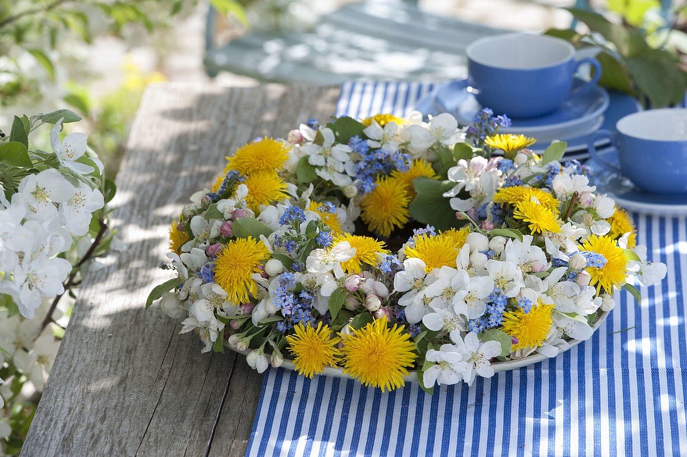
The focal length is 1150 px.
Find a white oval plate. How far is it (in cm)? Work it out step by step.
Pixel: (411, 374)
Edge pixels: (227, 347), (596, 331)
Size in pixels = sqrt((596 - 227)^2 + (347 - 331)^2) = 369 px
Physical size ≈ 23.7 cm
Distance = focal length * physical size / size in pixels = 1150 * 23.7 / 369 = 73.9 cm
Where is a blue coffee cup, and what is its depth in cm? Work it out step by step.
Pixel: (524, 73)
Edge pixels: (468, 72), (599, 75)
Size in pixels = sqrt((599 - 468)^2 + (75 - 72)^2) = 131 px
Physical size ≈ 11.3 cm
Distance = focal length * physical size / size in pixels = 1150 * 11.3 / 131 = 99.2 cm
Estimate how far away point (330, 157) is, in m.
0.84
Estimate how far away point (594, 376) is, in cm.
76.4
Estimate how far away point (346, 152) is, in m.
0.84
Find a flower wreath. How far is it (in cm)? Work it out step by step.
Pixel: (399, 250)
Edge pixels: (168, 253), (663, 266)
Size in pixels = sqrt((663 - 168)^2 + (266 - 253)^2) = 495 px
Physical size ≈ 32.5 cm
Distance = focal length * physical size / size in pixels = 1150 * 32.5 / 495 = 75.5 cm
